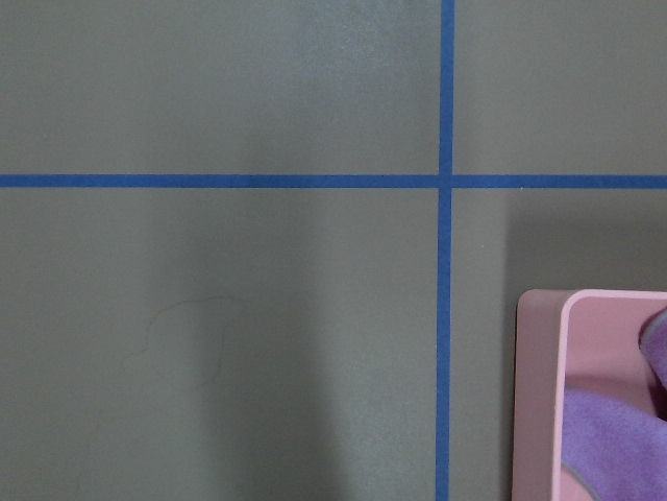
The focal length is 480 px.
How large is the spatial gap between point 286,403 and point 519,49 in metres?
0.320

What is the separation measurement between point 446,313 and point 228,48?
0.262 metres

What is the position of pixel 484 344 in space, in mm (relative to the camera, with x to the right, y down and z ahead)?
(112, 72, 362)

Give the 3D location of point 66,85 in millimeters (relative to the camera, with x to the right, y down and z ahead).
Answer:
(-211, -128, 377)

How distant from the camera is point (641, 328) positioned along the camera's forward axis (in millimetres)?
353

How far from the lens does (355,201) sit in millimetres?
367

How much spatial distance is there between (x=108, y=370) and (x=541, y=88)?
395mm

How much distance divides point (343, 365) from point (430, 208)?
0.137 meters

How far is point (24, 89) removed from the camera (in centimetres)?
37.9

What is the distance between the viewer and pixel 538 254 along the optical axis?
36.0cm

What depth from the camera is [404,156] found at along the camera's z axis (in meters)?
0.364

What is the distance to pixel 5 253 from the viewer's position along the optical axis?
38.1 centimetres

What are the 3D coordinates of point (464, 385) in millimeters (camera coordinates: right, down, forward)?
(98, 103, 363)

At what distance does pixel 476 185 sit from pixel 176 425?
29.5 cm

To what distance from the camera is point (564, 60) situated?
1.173ft

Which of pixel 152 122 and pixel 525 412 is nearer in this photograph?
pixel 525 412

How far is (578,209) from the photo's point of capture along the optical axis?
1.175ft

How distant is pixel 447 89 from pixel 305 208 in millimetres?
139

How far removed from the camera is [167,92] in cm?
37.3

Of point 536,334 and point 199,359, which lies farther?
point 199,359

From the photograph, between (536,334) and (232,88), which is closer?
(536,334)
